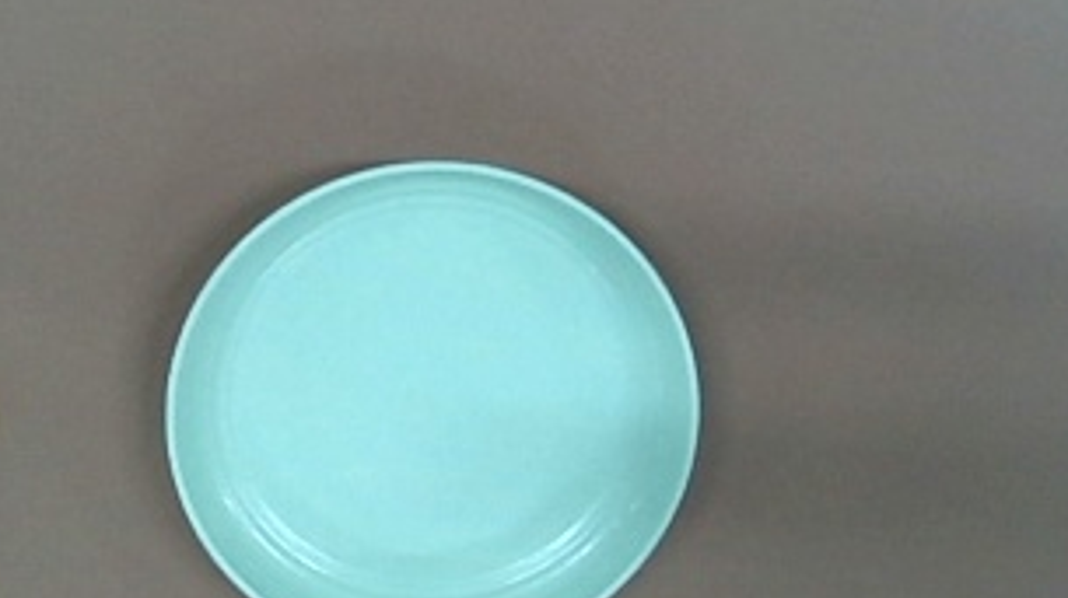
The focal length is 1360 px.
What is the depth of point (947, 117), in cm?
50.9
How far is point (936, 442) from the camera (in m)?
0.542
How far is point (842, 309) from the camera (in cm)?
52.6
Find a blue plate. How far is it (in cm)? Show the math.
Position in the image: (428, 372)
Edge pixels: (169, 412), (698, 412)
Apparent size = 698 - 169 = 529 px
Real size ~ 19.7 cm
Distance from the camera = focal length * real size / apparent size = 1360 * 19.7 / 529 = 50.6 cm
